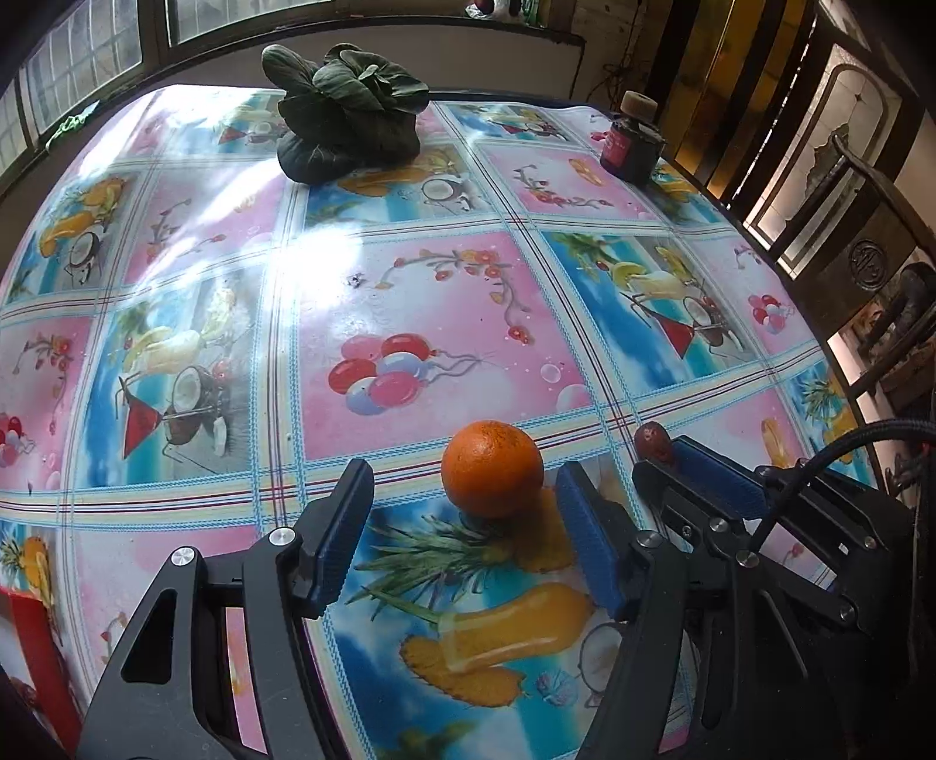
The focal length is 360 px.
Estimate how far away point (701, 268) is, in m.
0.23
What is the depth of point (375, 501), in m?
0.13
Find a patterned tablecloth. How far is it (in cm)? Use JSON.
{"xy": [439, 292], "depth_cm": 18.2}
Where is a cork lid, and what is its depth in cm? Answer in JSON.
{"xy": [639, 106], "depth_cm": 23.4}
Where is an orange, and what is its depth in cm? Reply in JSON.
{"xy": [491, 467], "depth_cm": 10.9}
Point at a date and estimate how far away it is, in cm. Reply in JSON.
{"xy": [654, 442], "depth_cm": 13.9}
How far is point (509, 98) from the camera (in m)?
0.39
